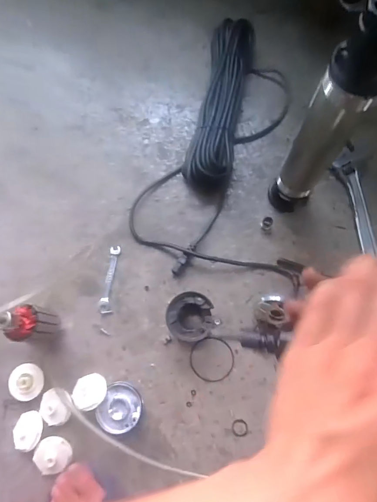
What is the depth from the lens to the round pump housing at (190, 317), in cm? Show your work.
Opposite edges: (190, 291), (190, 343)
Real span across the line of sight ~ 8.4 cm
Apparent span = 343 - 291 = 52 px
Focal length ~ 340 px
Distance = focal length * real span / apparent span = 340 * 8.4 / 52 = 54.9 cm
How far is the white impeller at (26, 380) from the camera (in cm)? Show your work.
Opposite edges: (26, 363), (26, 402)
Real span across the line of sight ~ 6.4 cm
Apparent span = 402 - 363 = 39 px
Distance = focal length * real span / apparent span = 340 * 6.4 / 39 = 55.8 cm
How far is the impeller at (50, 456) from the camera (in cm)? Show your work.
Opposite edges: (33, 455), (72, 455)
Real span across the line of sight ~ 6.0 cm
Apparent span = 72 - 33 = 39 px
Distance = focal length * real span / apparent span = 340 * 6.0 / 39 = 52.3 cm
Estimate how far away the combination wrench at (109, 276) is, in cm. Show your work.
Opposite edges: (114, 246), (104, 314)
Real span across the line of sight ~ 12.4 cm
Apparent span = sqrt((114 - 104)**2 + (314 - 246)**2) = 69 px
Distance = focal length * real span / apparent span = 340 * 12.4 / 69 = 61.1 cm
